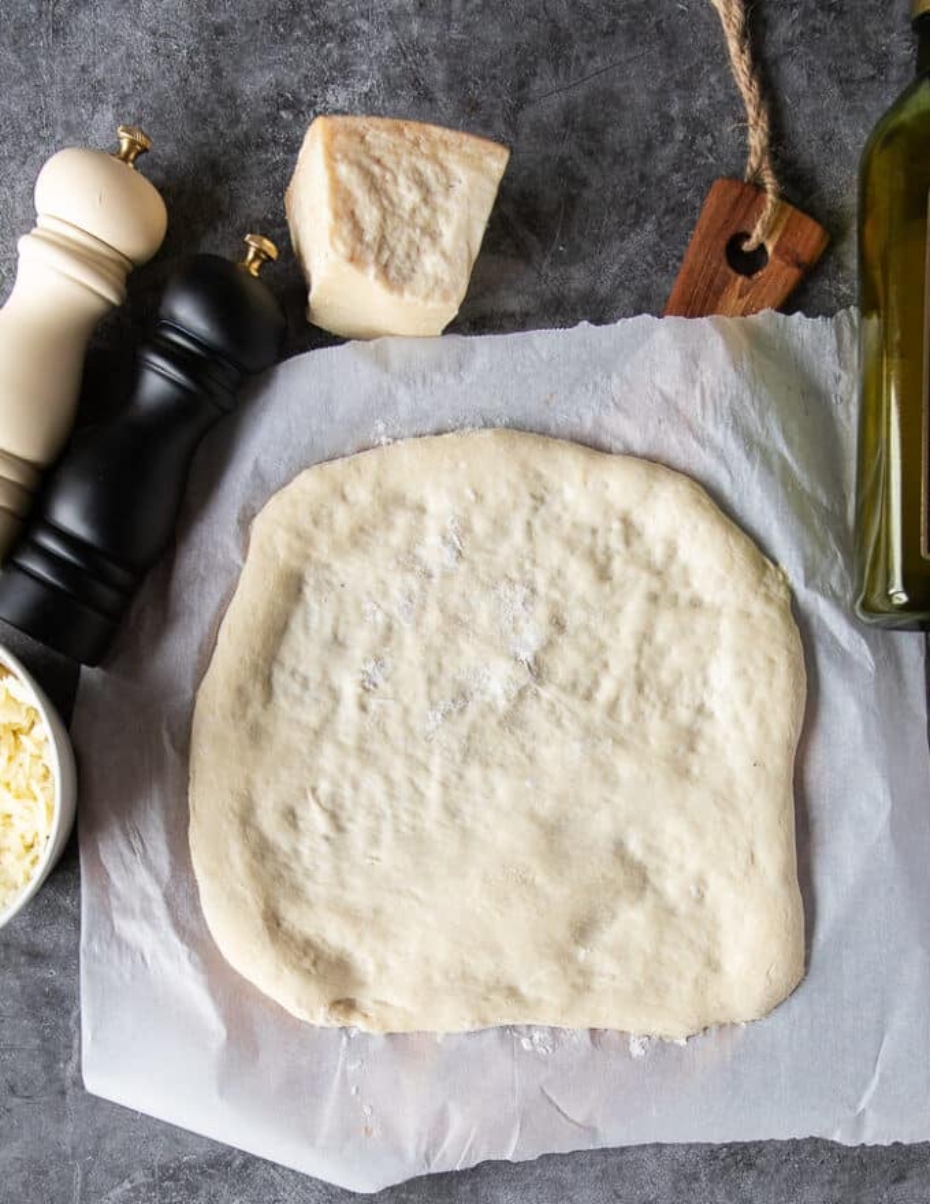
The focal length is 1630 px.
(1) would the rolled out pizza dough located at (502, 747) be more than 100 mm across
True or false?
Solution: true
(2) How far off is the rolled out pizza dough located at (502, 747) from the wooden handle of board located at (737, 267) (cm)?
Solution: It's about 24.3 cm.
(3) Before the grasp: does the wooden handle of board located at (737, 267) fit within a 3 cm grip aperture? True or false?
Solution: false
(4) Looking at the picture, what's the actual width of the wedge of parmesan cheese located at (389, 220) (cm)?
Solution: Around 9.5 cm across.
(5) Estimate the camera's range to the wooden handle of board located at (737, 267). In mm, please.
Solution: It's 745 mm away.
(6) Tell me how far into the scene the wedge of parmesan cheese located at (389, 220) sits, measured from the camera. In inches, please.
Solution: 27.2 in or so.
